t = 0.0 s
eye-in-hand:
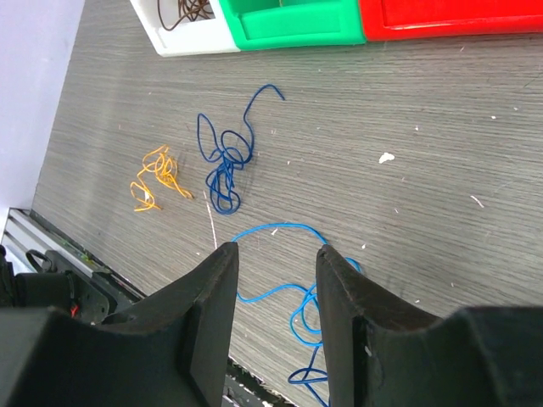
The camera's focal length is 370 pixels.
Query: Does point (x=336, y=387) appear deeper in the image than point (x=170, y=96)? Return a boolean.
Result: false
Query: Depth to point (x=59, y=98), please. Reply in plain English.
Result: The range from the camera to point (x=59, y=98) is 686 millimeters.
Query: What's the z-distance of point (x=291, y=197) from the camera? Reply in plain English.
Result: Point (x=291, y=197) sits 297 millimeters from the camera.
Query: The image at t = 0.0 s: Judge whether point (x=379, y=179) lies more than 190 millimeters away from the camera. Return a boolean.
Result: true
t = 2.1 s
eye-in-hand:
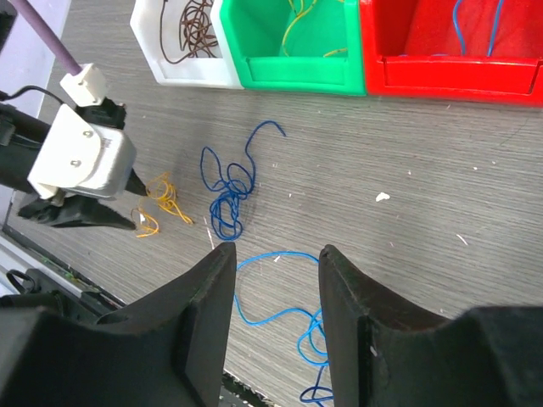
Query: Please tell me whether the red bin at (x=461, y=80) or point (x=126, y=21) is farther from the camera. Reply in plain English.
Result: Seen from the camera, of the red bin at (x=461, y=80) and point (x=126, y=21) the further one is point (x=126, y=21).
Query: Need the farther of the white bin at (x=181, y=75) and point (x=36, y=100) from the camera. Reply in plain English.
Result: When the white bin at (x=181, y=75) and point (x=36, y=100) are compared by camera distance, the farther is point (x=36, y=100).
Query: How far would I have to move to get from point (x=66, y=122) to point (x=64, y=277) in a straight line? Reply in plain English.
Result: The vector from point (x=66, y=122) to point (x=64, y=277) has a length of 338 millimeters.
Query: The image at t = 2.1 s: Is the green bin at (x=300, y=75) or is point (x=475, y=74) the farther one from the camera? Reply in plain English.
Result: Of the green bin at (x=300, y=75) and point (x=475, y=74), the one with the larger depth is the green bin at (x=300, y=75).
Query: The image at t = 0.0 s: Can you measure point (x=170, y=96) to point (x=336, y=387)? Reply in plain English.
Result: Measured in 3D, the distance from point (x=170, y=96) to point (x=336, y=387) is 393 millimeters.
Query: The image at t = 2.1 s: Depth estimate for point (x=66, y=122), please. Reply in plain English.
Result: The distance between the lens and point (x=66, y=122) is 230 millimeters.
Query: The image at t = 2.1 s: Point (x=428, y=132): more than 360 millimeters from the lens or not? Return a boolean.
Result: false
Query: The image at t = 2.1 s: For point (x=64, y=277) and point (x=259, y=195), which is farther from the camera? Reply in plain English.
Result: Between point (x=64, y=277) and point (x=259, y=195), the more distant from the lens is point (x=64, y=277).
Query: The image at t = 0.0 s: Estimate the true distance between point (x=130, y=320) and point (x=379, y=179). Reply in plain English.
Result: Between point (x=130, y=320) and point (x=379, y=179), the distance is 211 millimeters.
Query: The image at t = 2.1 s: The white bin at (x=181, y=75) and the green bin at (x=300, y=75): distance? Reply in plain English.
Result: The distance of the white bin at (x=181, y=75) from the green bin at (x=300, y=75) is about 143 millimeters.
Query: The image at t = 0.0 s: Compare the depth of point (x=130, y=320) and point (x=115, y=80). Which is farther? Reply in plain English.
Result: From the camera's viewpoint, the farther of point (x=130, y=320) and point (x=115, y=80) is point (x=115, y=80).
